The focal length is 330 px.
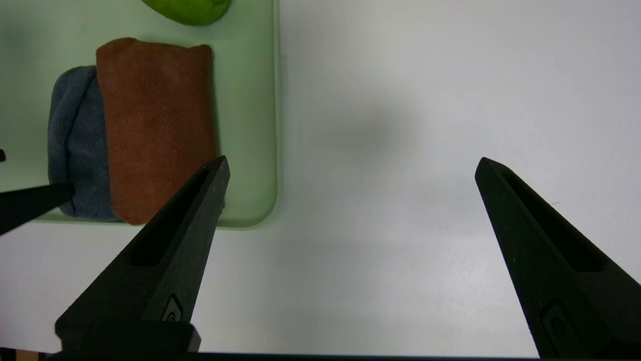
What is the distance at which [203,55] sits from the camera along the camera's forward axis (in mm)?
258

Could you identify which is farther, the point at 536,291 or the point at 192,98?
the point at 192,98

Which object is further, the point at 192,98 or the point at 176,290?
the point at 192,98

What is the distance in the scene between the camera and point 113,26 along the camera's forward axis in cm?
29.2

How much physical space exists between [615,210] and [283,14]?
0.292 meters

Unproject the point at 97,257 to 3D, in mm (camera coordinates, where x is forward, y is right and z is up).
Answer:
(309, -215, -70)

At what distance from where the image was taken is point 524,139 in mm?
240

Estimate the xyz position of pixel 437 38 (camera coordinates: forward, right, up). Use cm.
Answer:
(24.9, 8.8, 11.2)

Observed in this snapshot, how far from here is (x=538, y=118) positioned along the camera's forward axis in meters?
0.238

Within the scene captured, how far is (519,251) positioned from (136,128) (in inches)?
9.61

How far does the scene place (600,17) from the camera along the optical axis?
0.757ft

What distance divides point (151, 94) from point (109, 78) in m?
0.031

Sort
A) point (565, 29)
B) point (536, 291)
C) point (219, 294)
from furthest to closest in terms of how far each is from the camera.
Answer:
point (219, 294) > point (565, 29) > point (536, 291)

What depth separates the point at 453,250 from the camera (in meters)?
0.251

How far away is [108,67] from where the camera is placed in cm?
23.1

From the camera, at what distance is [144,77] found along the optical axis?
0.232 meters

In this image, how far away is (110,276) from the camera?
0.074 meters

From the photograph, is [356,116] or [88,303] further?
[356,116]

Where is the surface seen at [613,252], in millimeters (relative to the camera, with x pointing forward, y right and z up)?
(232, 208, -49)

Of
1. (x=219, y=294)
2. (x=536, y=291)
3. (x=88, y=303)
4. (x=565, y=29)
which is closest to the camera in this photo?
(x=88, y=303)

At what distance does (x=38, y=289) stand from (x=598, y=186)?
0.499m

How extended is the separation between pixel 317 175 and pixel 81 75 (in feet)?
0.661

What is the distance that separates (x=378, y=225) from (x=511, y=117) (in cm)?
12.8
